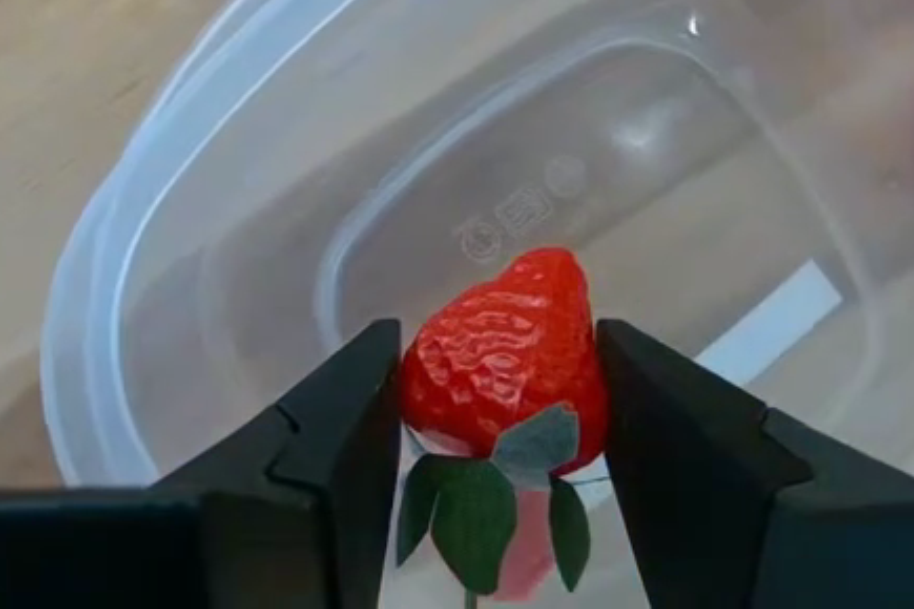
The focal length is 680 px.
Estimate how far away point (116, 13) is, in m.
0.141
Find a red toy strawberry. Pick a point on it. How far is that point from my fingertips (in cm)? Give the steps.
Where the fingertips would meet: at (511, 356), depth ≈ 11.0 cm
Red toy strawberry: at (501, 374), depth ≈ 9.2 cm
Ahead = object depth − fingertip depth = 9.2 − 11.0 = -1.8 cm
Right of the fingertips ≈ -0.3 cm
Down from the fingertips ≈ 0.0 cm
Total distance = √(ahead² + right² + down²) = √((-1.8)² + (-0.3)² + 0.0²) = 1.8 cm
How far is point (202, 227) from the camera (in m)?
0.144
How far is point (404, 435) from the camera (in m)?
0.099
